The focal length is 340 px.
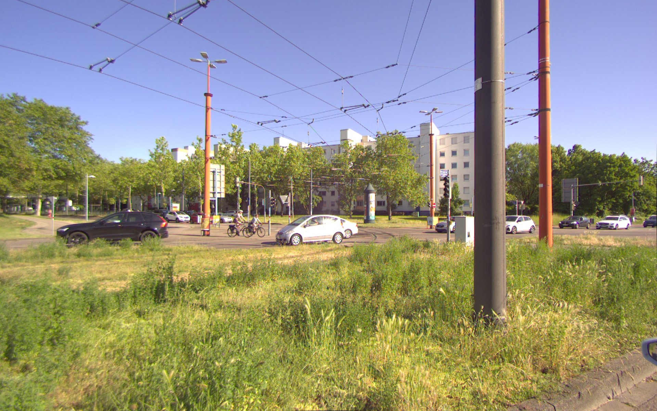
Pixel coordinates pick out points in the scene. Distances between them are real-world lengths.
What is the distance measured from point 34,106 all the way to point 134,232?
5882 cm

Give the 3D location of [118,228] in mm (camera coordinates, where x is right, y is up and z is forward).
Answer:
(-10290, -970, 16287)

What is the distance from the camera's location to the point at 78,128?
199 feet

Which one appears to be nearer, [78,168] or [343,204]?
[78,168]

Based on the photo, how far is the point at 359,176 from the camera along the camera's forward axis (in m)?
61.2

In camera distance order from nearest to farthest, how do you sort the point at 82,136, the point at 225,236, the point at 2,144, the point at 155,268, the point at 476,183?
the point at 476,183 → the point at 155,268 → the point at 225,236 → the point at 2,144 → the point at 82,136

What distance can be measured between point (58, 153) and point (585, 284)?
240 ft

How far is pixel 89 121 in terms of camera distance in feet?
201

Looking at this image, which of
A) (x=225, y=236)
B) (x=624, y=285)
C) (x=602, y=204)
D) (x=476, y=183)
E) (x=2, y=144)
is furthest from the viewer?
(x=602, y=204)

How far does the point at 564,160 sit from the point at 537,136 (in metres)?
69.6

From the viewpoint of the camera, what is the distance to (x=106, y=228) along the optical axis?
16.0 meters

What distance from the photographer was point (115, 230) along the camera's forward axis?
16.3 metres

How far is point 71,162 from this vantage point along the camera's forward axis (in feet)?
194

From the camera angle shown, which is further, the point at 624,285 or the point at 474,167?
the point at 624,285

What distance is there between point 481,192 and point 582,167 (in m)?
75.9

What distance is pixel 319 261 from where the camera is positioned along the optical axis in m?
9.15

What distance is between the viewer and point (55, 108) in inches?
2263

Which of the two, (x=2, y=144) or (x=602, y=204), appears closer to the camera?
(x=2, y=144)

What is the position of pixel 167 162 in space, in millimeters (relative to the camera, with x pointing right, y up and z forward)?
(-28843, 7598, 59269)

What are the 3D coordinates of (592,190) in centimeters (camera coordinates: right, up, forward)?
(4824, 307, 6224)

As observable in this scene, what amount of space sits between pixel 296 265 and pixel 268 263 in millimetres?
1003

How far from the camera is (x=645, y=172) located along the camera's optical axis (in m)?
74.8

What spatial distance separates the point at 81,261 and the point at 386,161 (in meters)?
56.3
